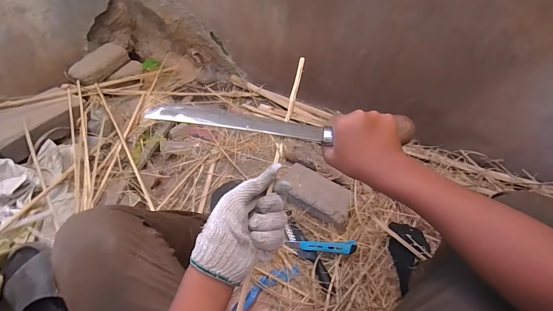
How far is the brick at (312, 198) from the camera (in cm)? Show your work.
Edge pixels: (281, 177), (348, 213)
Real size across the line of sight ≈ 21.8 cm
Size in the image = √((348 - 281)² + (213 - 177)²) = 76 px
Focal length ≈ 300 px
Depth = focal length · real size / size in the image = 300 · 21.8 / 76 = 86.1 cm
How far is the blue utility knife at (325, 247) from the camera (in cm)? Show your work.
Edge pixels: (286, 245), (356, 245)
Real size across the line of sight ≈ 18.5 cm
Size in the image = 356 - 286 = 70 px
Depth = focal length · real size / size in the image = 300 · 18.5 / 70 = 79.3 cm
